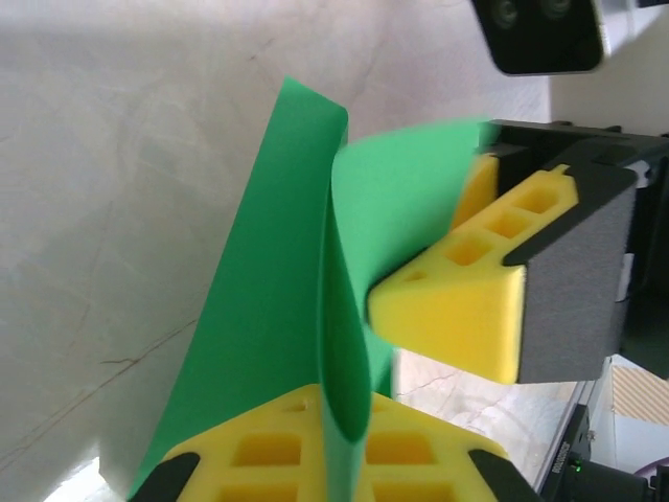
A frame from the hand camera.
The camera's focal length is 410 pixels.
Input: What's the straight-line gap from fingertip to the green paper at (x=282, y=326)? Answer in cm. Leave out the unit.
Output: 3.9
